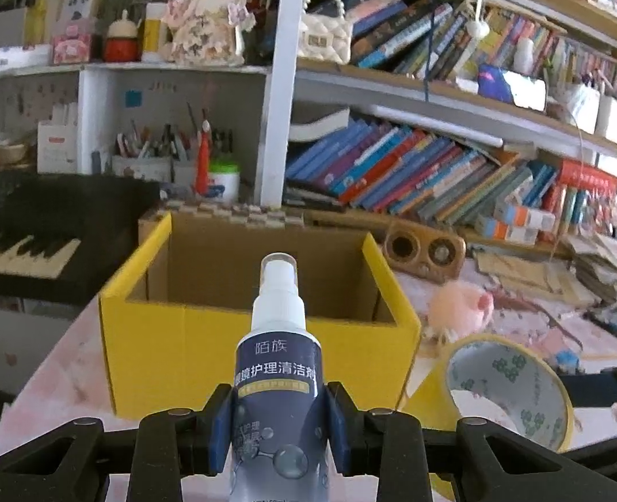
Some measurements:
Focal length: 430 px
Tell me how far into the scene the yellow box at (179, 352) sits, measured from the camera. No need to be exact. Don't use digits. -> thirty centimetres
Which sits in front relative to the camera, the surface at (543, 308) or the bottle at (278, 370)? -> the bottle at (278, 370)
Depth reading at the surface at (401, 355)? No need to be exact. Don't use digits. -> thirty-one centimetres
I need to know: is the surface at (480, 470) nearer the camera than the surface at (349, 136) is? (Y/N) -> Y
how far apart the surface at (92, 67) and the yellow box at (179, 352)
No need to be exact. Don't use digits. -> seventy-three centimetres
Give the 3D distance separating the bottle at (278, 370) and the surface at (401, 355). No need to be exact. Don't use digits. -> twenty-one centimetres
